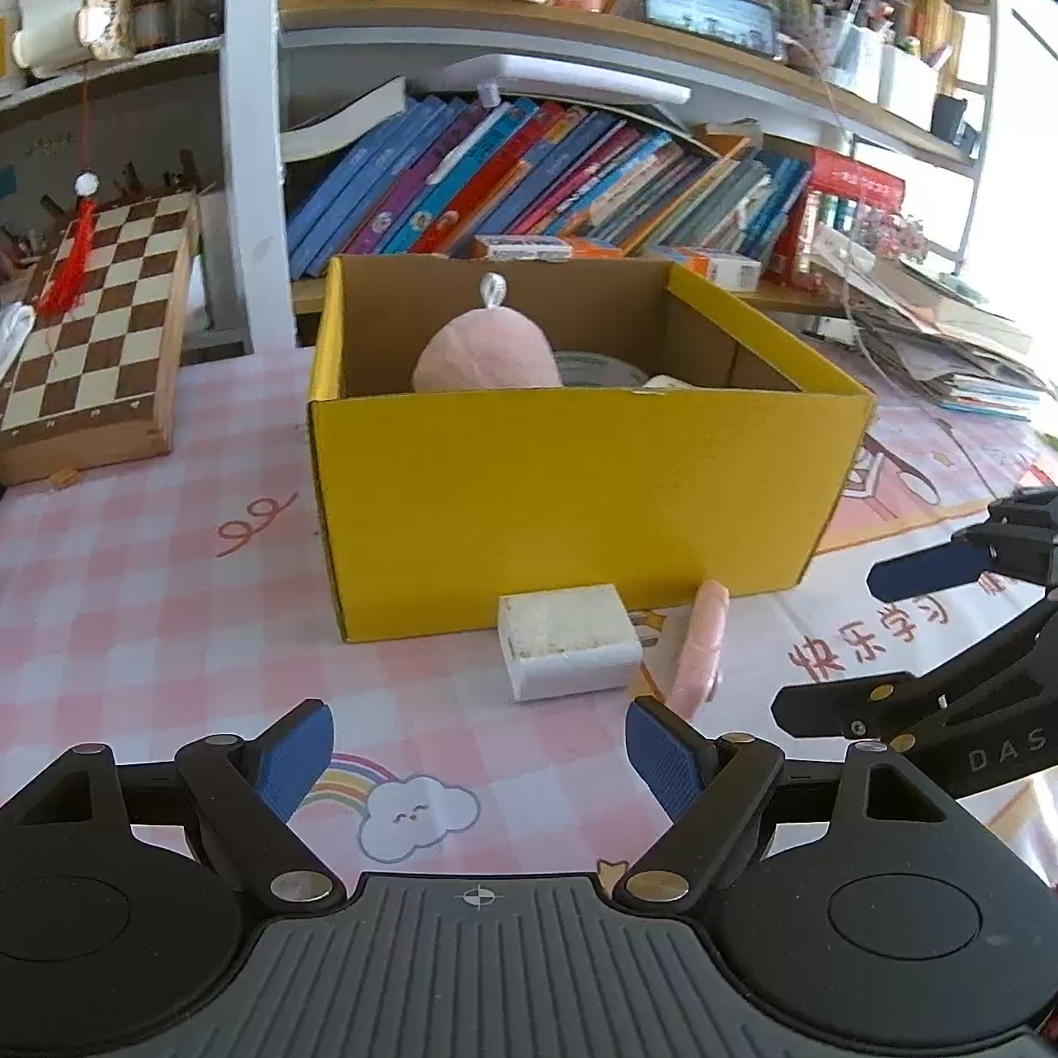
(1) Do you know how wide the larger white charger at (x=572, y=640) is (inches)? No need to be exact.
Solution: around 2in
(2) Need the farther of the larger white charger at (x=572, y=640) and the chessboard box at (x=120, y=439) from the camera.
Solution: the chessboard box
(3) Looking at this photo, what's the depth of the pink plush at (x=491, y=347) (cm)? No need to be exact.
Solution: around 30cm
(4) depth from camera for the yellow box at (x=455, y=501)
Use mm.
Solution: around 219mm
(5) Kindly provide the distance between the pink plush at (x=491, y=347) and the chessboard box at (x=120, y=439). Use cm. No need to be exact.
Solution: around 25cm
